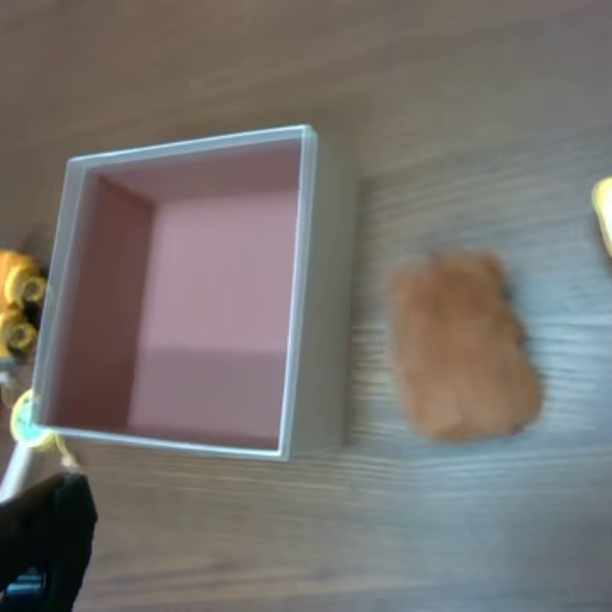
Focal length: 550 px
- Splitting the photo down the middle, which half would be wrong to throw away if the brown plush is needed, left or right?
= right
- To drag the brown plush toward the middle of the image, which side of it do you hold, left or right?
= left
- Was the camera aimed too far left to have the container at x=191, y=359 centred?
= no
